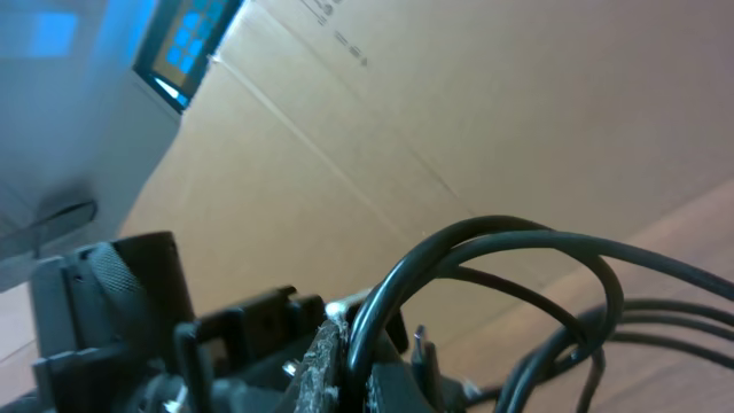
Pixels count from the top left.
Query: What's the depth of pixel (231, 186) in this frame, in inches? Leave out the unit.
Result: 33
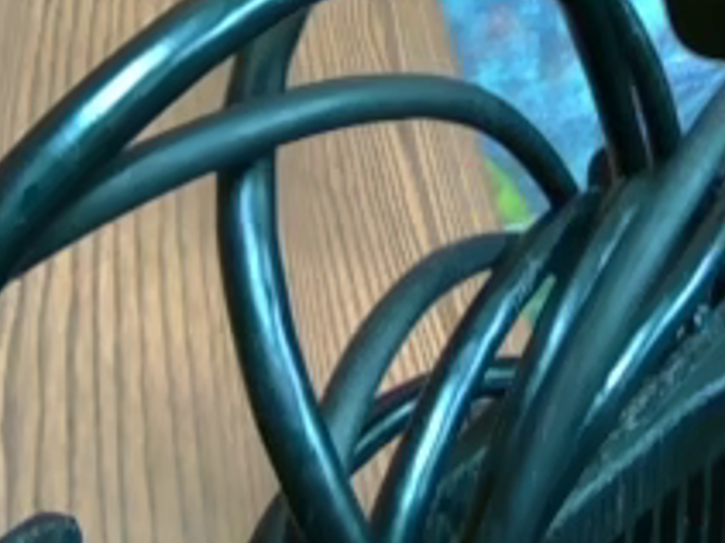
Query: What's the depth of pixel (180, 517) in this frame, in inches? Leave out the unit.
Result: 18
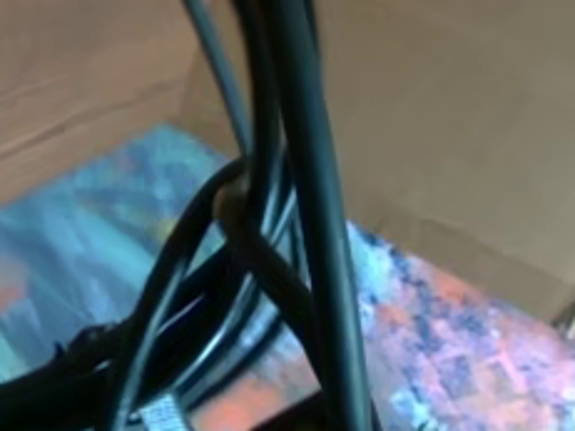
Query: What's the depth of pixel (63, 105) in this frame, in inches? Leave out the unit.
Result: 25
